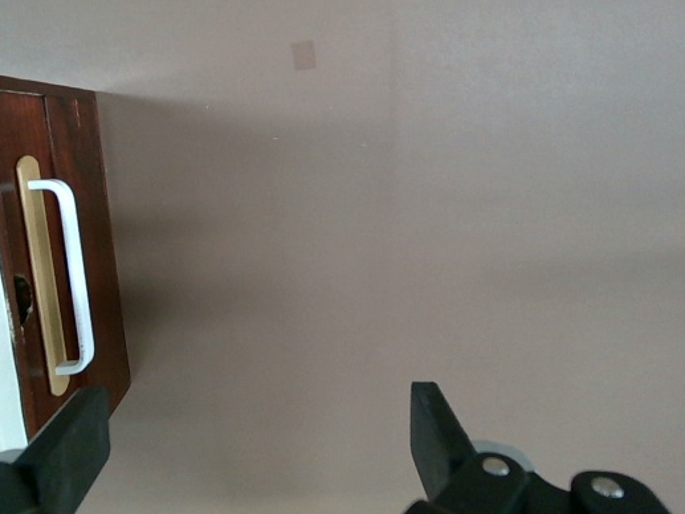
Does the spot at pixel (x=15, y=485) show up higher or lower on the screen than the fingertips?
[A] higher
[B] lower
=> B
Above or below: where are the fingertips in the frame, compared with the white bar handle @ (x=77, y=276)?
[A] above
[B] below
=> B
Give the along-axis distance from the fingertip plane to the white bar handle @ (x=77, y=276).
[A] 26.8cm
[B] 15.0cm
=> A
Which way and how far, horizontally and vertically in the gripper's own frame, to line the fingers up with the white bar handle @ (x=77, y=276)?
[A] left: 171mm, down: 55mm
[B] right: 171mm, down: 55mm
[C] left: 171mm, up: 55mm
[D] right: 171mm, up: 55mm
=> A
